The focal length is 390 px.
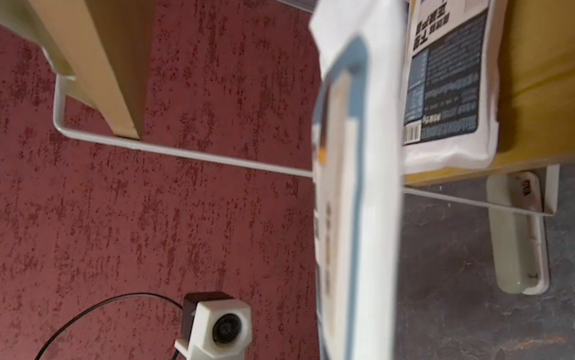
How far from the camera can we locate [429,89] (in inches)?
9.06

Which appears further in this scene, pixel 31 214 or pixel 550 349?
pixel 31 214

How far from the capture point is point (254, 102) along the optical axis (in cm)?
74.8

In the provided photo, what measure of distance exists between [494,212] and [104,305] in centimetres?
56.9

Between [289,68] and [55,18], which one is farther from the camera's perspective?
[289,68]

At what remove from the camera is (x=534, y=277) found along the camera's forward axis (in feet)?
0.964

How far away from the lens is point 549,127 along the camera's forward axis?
0.153m

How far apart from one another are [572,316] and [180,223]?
0.572 metres

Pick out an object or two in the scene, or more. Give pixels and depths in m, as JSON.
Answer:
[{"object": "pale oblong case", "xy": [519, 241], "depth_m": 0.300}]

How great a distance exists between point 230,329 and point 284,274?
45.4 cm

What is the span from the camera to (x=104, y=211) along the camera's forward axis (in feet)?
2.142

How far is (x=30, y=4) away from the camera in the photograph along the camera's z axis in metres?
0.096

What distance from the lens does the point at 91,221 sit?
2.122 feet

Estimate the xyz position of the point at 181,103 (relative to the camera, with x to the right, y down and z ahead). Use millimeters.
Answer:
(-170, -115, 714)

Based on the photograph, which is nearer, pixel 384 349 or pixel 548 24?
pixel 384 349

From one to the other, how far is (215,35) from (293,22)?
151 mm

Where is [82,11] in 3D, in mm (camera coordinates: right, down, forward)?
(-42, -32, 95)

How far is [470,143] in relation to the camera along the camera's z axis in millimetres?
185
